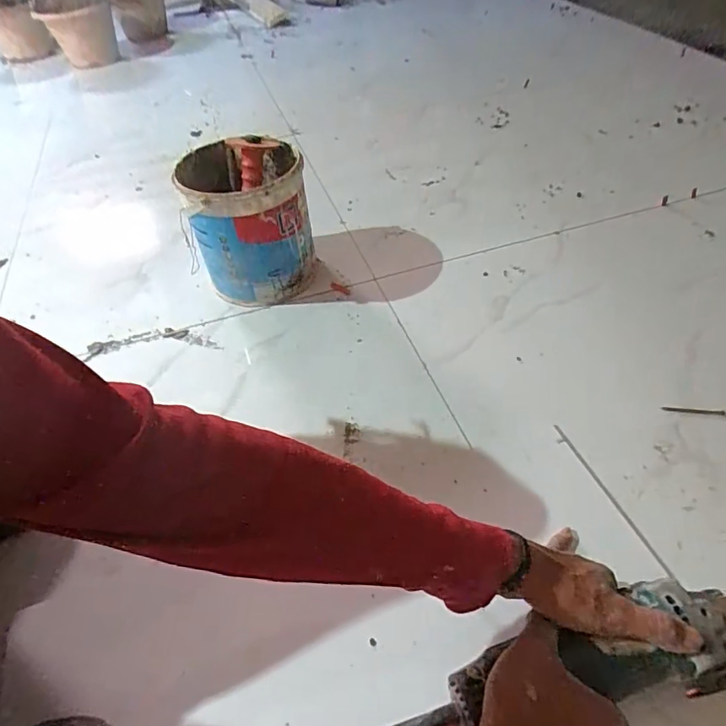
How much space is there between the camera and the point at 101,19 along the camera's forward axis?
1585 mm

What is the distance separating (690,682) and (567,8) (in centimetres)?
213.3

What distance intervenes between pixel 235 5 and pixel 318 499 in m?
2.248

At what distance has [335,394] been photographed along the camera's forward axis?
63.9 cm

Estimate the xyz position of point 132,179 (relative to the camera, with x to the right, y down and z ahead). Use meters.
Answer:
(-0.496, -0.394, 1.041)

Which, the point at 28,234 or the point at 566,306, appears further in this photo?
the point at 28,234

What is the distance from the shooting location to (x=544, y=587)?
35.9cm

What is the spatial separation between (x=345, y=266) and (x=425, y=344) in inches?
8.50

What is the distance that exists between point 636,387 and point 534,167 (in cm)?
52.4

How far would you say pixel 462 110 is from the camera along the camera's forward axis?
3.779 feet

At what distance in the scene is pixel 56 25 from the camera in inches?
60.07

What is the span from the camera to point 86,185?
105.8 centimetres

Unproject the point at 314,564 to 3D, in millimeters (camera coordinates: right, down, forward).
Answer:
(-30, 123, 297)

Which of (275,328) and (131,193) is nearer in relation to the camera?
(275,328)

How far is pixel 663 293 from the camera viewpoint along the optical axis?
2.342ft

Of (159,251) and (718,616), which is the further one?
(159,251)

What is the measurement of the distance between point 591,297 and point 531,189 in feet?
1.016

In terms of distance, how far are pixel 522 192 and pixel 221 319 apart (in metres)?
0.610

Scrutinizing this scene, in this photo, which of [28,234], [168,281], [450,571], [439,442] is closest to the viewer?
[450,571]

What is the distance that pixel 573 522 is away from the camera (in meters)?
0.506

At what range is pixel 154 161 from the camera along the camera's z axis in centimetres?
109.1

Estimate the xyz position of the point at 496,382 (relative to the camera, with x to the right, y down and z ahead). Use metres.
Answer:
(0.172, 0.026, 0.623)

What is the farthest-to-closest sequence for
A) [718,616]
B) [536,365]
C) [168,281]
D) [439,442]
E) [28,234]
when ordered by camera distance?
[28,234]
[168,281]
[536,365]
[439,442]
[718,616]
